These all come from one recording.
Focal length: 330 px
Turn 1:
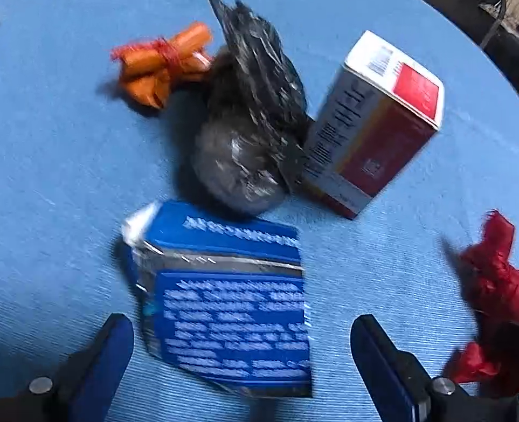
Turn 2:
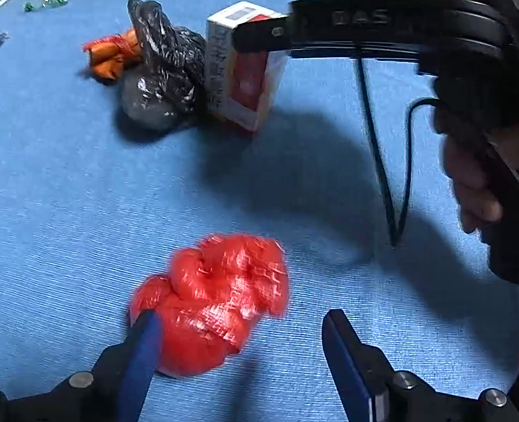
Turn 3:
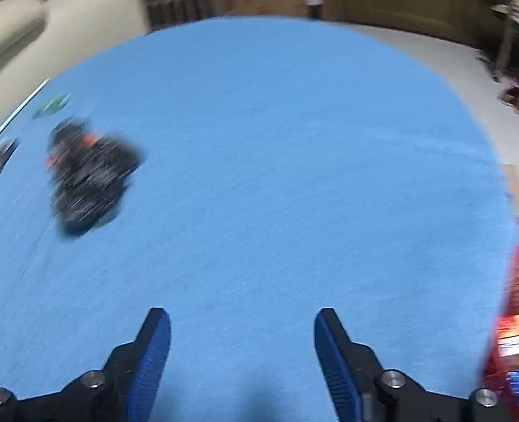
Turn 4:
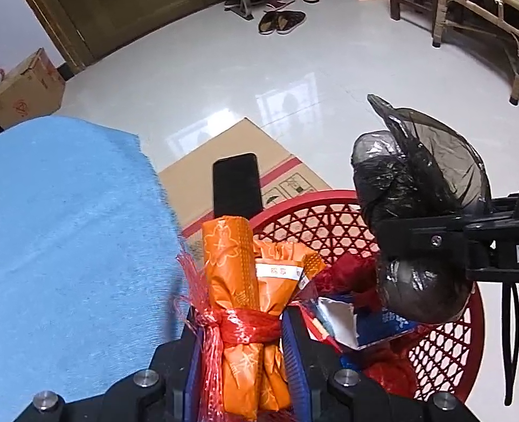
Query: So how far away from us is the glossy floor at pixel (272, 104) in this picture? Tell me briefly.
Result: Roughly 132.4 cm.
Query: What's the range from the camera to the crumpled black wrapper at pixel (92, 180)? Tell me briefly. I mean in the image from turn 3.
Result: It's 28.1 cm away.
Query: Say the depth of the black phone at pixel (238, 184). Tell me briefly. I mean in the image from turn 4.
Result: Roughly 50.2 cm.
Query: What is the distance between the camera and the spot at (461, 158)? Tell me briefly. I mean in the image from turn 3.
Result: Roughly 31.6 cm from the viewpoint.
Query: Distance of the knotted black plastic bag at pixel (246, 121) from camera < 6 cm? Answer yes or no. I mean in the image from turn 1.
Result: No
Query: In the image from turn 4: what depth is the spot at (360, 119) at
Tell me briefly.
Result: 116.4 cm.
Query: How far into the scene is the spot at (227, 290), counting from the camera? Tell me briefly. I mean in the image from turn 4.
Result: Close to 10.0 cm.
